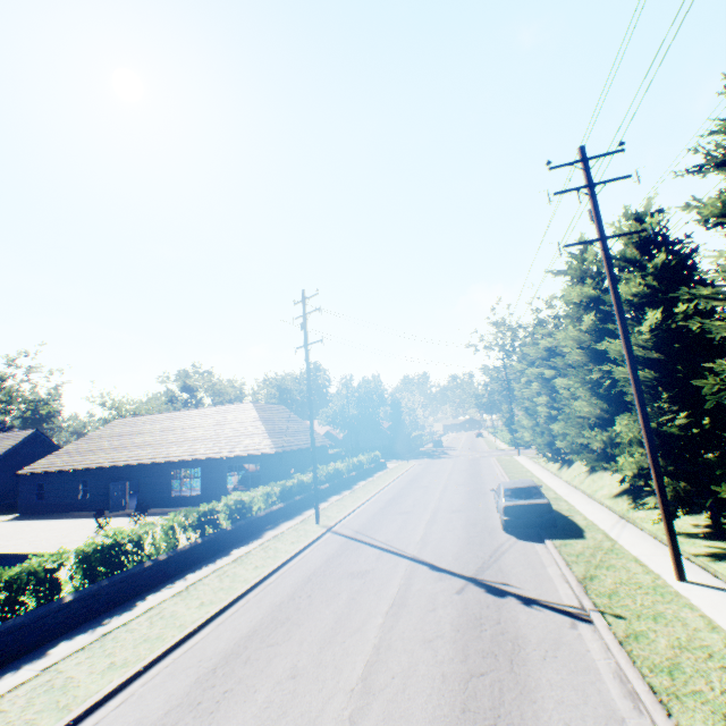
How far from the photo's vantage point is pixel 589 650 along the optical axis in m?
6.64

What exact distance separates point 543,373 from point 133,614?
27.5m

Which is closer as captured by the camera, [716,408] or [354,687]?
[354,687]

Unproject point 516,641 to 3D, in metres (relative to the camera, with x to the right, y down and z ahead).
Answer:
(3.01, 5.45, 7.10)

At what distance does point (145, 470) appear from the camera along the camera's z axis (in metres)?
28.4

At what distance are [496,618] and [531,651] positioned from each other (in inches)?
49.6

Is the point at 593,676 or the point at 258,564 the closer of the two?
the point at 593,676

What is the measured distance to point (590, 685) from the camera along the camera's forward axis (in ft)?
19.0

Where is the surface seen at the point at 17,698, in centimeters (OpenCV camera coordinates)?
(-628, 610, 660)

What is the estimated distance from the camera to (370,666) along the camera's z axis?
6.74m

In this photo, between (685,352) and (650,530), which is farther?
(650,530)

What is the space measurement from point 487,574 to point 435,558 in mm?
2010

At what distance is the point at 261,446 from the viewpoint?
26.2m

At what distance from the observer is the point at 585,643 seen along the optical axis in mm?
6848

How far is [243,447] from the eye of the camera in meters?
26.7

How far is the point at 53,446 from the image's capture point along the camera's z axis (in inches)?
1618

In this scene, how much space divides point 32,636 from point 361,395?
55842 mm

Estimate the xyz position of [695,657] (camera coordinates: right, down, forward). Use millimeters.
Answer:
(5543, 4900, 6043)

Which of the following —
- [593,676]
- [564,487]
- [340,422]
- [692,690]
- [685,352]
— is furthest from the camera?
[340,422]

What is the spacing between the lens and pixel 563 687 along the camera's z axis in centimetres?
579

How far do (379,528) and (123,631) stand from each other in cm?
999

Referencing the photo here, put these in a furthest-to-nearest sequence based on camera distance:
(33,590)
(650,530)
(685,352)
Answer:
(650,530) > (685,352) > (33,590)

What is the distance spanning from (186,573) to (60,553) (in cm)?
392
